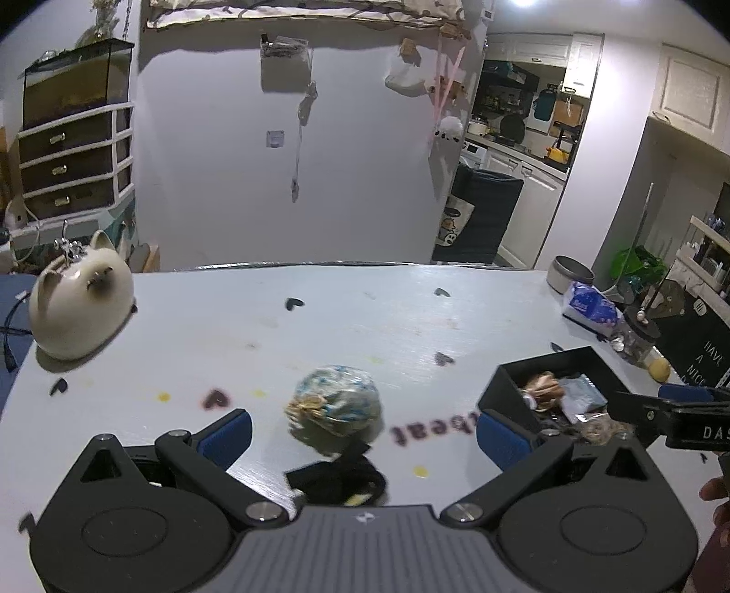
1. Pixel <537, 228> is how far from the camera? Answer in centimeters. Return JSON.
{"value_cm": 204.8}
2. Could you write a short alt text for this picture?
A black two-fingered gripper faces a white table holding a crumpled patterned bundle, a cat-shaped ornament and an open box of items.
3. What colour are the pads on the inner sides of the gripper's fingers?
The pads on the gripper's fingers are blue.
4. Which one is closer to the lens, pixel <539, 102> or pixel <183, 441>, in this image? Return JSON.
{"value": "pixel <183, 441>"}
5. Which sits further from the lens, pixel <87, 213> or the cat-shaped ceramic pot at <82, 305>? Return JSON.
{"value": "pixel <87, 213>"}
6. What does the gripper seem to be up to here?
Possibly tidying items into an open box
